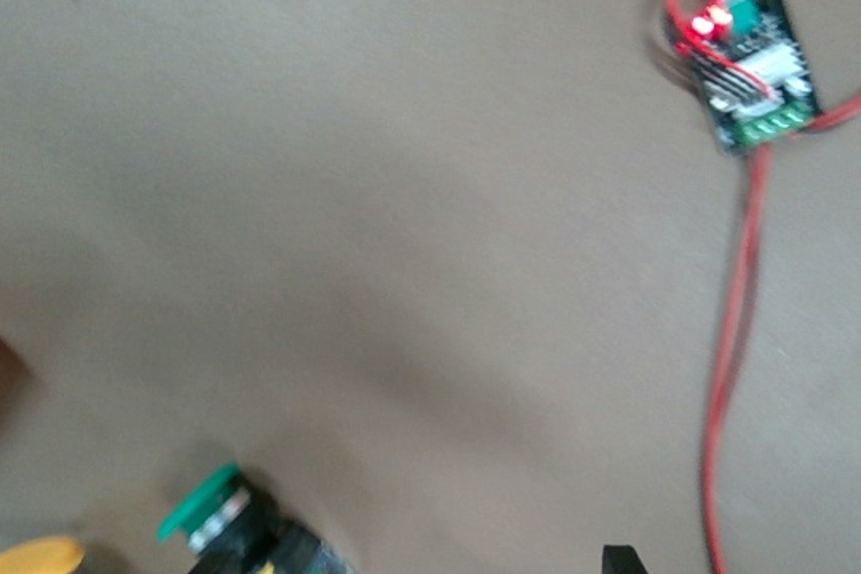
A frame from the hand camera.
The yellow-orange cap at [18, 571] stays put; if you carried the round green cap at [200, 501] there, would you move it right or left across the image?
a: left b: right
a
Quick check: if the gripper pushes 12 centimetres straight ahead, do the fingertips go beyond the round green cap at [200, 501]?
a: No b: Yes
b
